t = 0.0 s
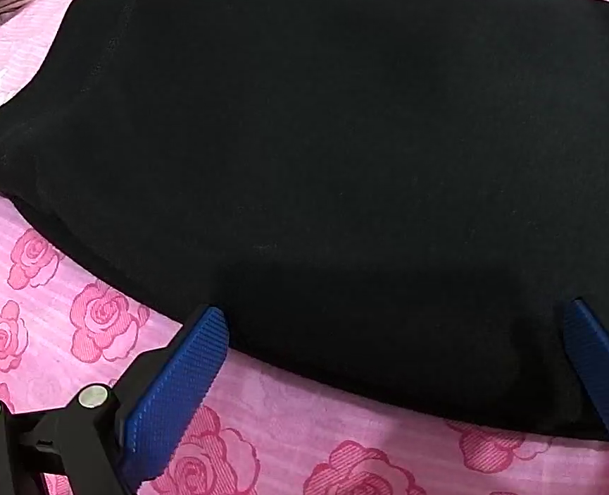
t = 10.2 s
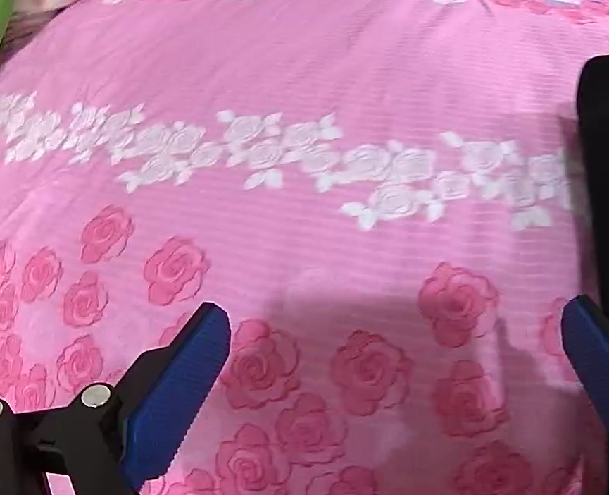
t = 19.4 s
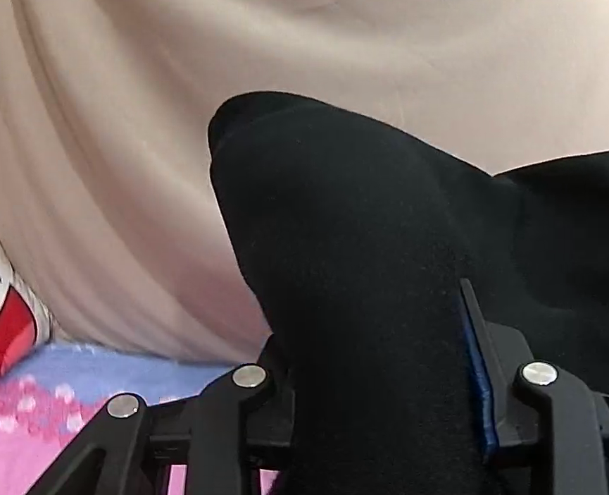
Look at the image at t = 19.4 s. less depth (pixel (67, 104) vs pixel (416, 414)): pixel (416, 414)
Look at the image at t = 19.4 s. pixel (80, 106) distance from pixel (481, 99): 46.6 cm
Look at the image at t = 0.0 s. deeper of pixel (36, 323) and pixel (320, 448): pixel (36, 323)
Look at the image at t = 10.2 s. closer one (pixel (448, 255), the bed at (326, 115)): pixel (448, 255)
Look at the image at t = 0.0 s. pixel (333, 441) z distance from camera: 11.6 cm
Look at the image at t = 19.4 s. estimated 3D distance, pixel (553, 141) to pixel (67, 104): 59.9 cm
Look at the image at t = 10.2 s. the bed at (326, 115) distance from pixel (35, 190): 20.9 cm
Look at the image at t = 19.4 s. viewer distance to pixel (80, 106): 44.8 cm
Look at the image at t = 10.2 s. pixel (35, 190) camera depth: 26.1 cm
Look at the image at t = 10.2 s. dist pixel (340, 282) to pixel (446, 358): 5.8 cm
